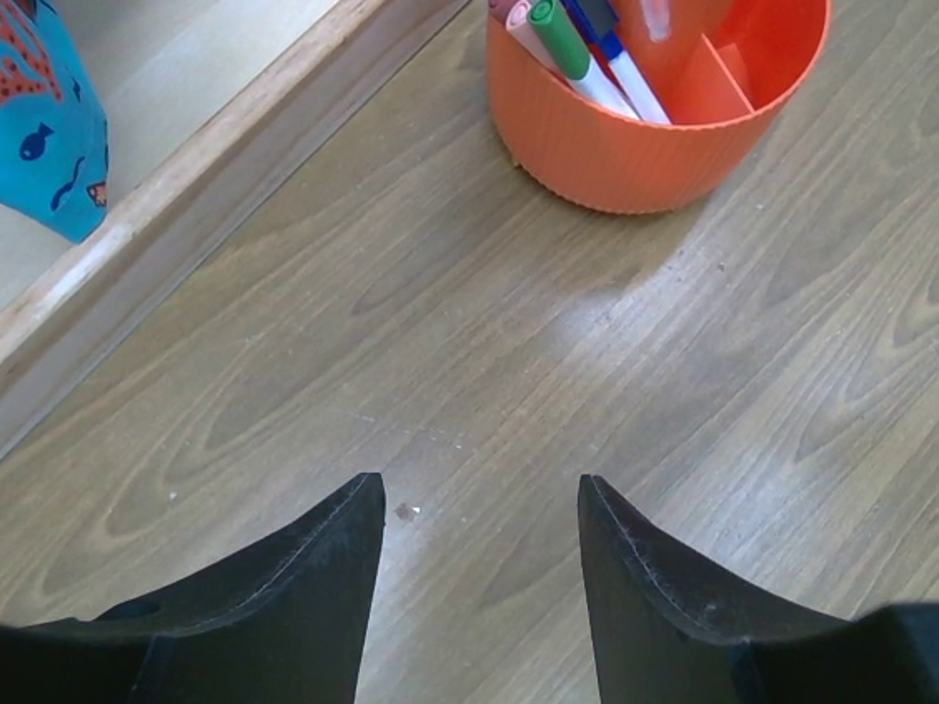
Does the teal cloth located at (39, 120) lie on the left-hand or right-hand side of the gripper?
I'd say left.
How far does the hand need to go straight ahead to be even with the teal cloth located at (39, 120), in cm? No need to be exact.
Something like 15 centimeters.
